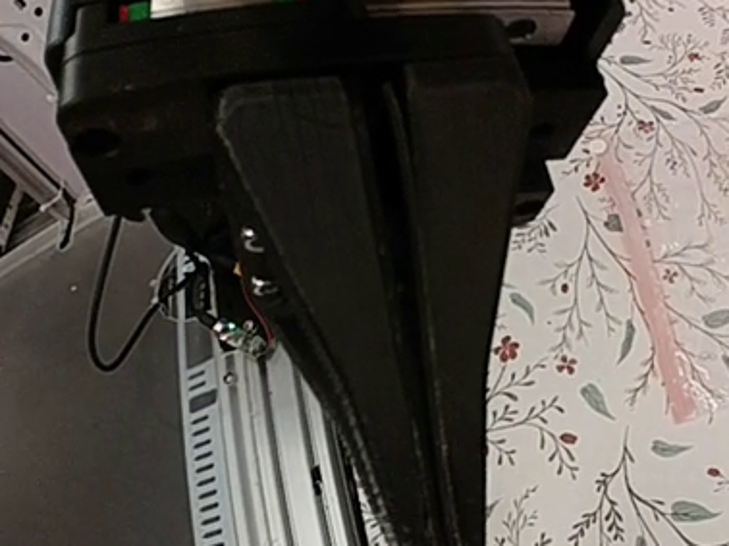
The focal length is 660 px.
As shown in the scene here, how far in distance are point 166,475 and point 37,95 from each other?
44.2cm

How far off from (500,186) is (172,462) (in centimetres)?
49.7

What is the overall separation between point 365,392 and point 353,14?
0.187ft

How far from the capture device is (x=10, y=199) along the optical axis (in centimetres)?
81.5

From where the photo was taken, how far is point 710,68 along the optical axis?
0.53 m

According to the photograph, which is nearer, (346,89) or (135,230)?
(346,89)

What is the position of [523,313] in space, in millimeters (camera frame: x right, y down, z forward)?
(117, 30, 476)

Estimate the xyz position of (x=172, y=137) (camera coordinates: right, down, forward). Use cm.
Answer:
(-3.0, -2.1, 9.8)

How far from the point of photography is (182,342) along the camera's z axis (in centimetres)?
58.8

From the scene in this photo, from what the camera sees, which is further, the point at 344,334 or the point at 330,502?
the point at 330,502

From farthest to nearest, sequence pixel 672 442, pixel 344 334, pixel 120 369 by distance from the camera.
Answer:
pixel 120 369, pixel 672 442, pixel 344 334

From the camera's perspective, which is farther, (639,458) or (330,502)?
(330,502)

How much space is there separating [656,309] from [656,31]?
31.6 centimetres

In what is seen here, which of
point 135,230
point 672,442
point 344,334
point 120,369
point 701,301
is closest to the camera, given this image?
point 344,334

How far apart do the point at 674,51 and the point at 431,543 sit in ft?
1.99

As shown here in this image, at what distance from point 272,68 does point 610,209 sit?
1.490ft

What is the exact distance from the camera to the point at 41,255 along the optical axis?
759mm

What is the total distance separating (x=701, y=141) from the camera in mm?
495

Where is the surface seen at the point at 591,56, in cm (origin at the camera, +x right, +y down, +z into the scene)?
(4.3, -4.3, 11.9)

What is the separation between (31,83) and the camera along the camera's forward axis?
0.65 meters

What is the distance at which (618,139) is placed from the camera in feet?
1.73

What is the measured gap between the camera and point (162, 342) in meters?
0.60

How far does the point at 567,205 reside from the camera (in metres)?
0.51
